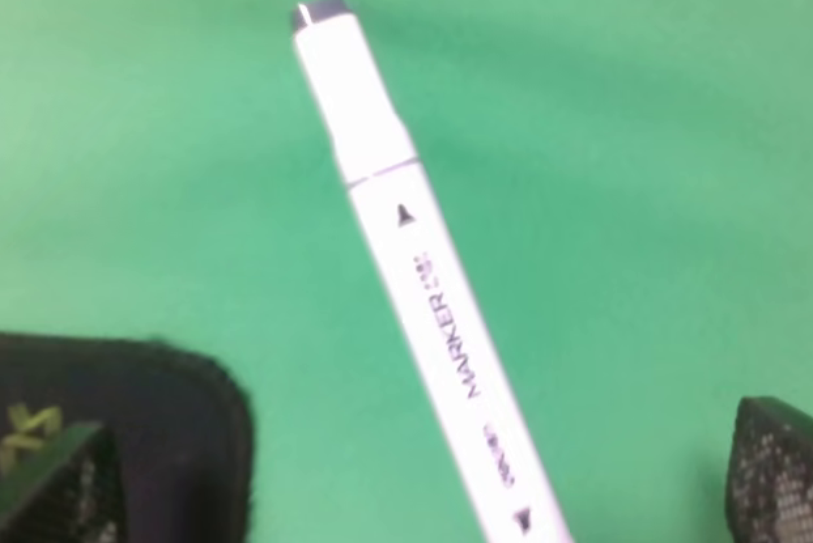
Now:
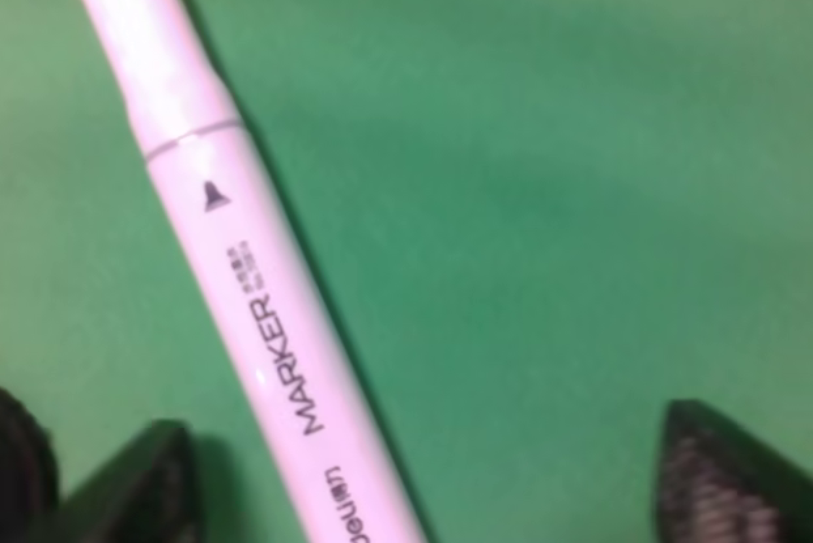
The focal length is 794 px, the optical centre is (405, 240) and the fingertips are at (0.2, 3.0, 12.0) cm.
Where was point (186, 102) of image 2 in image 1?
[383, 144]
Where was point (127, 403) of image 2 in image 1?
[313, 372]
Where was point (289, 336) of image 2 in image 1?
[457, 324]
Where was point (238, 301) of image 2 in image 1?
[421, 296]
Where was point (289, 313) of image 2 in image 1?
[457, 306]
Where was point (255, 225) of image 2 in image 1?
[433, 239]
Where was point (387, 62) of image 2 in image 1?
[519, 109]
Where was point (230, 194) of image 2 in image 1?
[416, 214]
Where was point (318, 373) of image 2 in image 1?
[477, 352]
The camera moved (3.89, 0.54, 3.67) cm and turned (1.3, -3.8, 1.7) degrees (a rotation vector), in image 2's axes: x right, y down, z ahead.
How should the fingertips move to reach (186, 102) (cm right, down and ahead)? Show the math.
Same point in image 1: (383, 144)
Lens distortion: small
Corrected for the turn = (383, 144) rotated by (-1.3, 3.8, -1.7) degrees = (433, 162)
Parallax in x = 433 - 186 = 247 px
Pixels from centre = 433 - 405 = 28 px
Depth = (focal length * move right - pixels from centre * move ahead) / parallax = (794 * 3.89 - 28 * 3.67) / 247 = (3088.66 - 102.76) / 247 = 2985.9 / 247 = 12.1 cm
Right of the camera = (x - centre x) * depth / focal length = (186 - 405) * 12.1 / 794 = -3.3 cm
Down from the camera = (y - centre y) * depth / focal length = (102 - 240) * 12.1 / 794 = -2.1 cm
From the fingertips = (right, down, depth) - fingertips = (-3.3, -2.1, 12.1) - (0.2, 3.0, 12.0) = (-3.5, -5.1, 0.1) cm
If I closed now, would that point be between the fingertips? no
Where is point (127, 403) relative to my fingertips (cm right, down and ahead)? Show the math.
Same point in image 1: (313, 372)
Lens distortion: small
Corrected for the turn = (313, 372) rotated by (-1.3, 3.8, -1.7) degrees = (370, 392)
Parallax in x = 370 - 127 = 243 px
Pixels from centre = 370 - 405 = -35 px
Depth = (focal length * move right - pixels from centre * move ahead) / parallax = (794 * 3.89 - (-35) * 3.67) / 243 = (3088.66 - (-128.45)) / 243 = 3217.11 / 243 = 13.2 cm
Right of the camera = (x - centre x) * depth / focal length = (127 - 405) * 13.2 / 794 = -4.6 cm
Down from the camera = (y - centre y) * depth / focal length = (403 - 240) * 13.2 / 794 = 2.7 cm
From the fingertips = (right, down, depth) - fingertips = (-4.6, 2.7, 13.2) - (0.2, 3.0, 12.0) = (-4.8, -0.3, 1.2) cm
If I closed now, would that point be between the fingertips? maybe
